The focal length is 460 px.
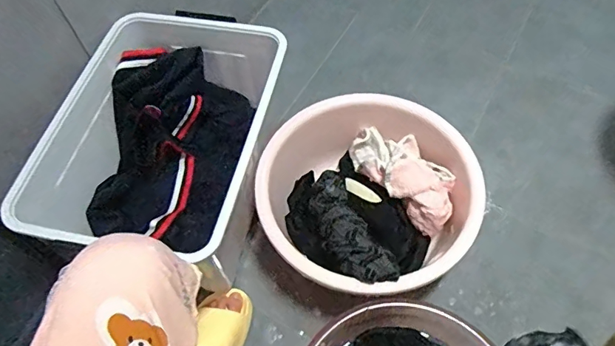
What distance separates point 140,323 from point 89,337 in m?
0.041

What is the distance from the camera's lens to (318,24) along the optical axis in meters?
1.199

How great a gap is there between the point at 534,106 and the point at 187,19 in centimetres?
76.2

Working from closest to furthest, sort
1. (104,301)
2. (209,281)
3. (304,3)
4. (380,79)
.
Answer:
(104,301) → (209,281) → (380,79) → (304,3)

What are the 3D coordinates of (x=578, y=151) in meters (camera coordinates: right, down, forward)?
(0.568, -0.044, 0.968)

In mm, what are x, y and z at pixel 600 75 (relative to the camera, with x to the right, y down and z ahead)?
(666, -223, 1049)

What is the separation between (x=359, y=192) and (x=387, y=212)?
0.067m

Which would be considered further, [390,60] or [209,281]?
[390,60]

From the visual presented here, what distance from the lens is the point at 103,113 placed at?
2.663 ft

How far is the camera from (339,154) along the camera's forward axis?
944mm

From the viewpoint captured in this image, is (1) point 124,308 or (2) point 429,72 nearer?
(1) point 124,308

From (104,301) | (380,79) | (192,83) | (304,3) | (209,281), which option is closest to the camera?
(104,301)

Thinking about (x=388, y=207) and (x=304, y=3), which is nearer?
(x=388, y=207)

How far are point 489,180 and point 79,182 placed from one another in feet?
2.544

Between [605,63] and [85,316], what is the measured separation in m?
1.172

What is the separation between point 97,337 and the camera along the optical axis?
0.386 m

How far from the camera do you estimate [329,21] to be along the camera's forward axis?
1.202 metres

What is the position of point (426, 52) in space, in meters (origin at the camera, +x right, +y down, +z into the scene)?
(0.295, -0.300, 1.146)

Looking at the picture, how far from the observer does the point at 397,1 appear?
4.069 feet

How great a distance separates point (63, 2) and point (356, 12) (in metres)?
0.716

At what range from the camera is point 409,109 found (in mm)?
828

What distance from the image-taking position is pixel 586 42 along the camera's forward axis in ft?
3.706

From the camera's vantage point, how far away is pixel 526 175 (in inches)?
37.52
